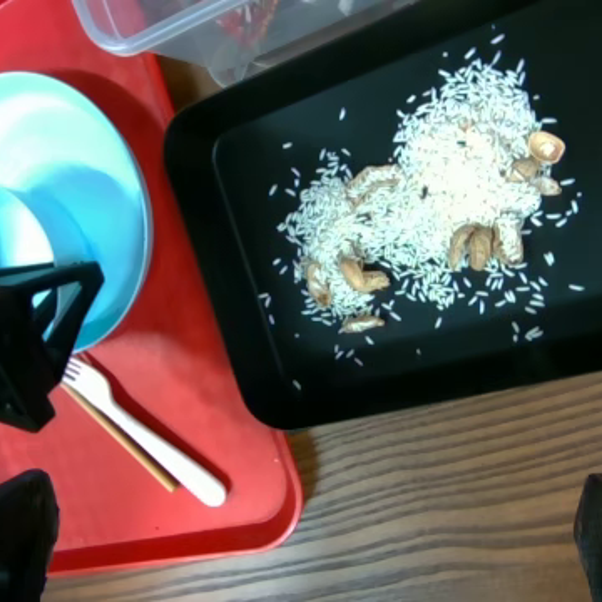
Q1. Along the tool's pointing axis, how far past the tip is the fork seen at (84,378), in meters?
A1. 0.252 meters

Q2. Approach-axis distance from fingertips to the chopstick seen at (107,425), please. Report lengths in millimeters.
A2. 240 millimeters

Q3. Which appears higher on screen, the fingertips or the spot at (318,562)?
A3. the fingertips

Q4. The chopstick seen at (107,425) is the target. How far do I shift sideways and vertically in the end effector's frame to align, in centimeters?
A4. 15.0 centimeters left, 17.0 centimeters down

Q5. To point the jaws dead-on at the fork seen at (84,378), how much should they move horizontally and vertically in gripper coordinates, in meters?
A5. 0.166 meters left, 0.139 meters down

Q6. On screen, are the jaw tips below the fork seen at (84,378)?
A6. yes

